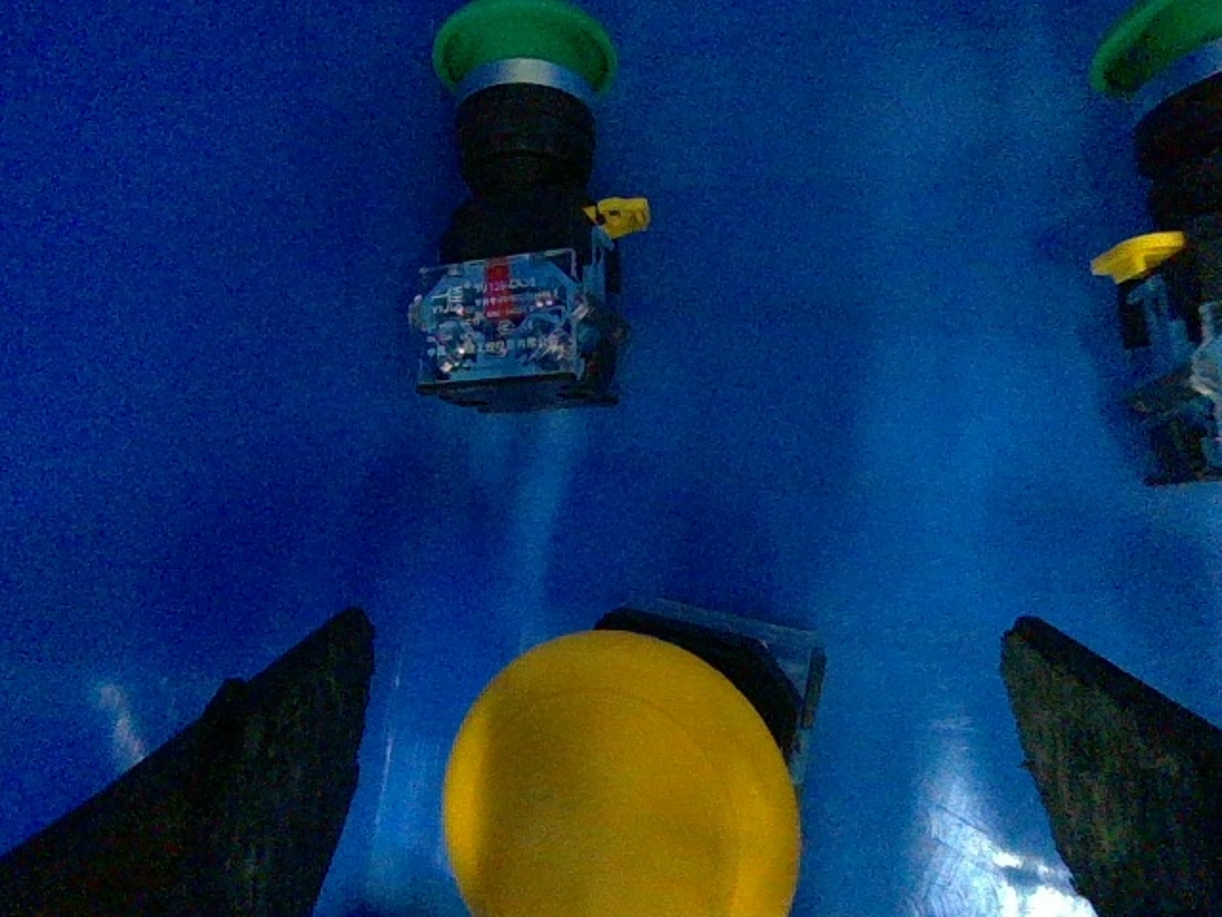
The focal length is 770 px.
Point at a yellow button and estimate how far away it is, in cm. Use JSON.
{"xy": [621, 784], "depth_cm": 7.6}
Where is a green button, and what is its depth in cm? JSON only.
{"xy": [512, 191], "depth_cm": 15.1}
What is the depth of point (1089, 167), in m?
0.150
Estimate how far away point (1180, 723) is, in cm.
7.8
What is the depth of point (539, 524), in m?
0.166
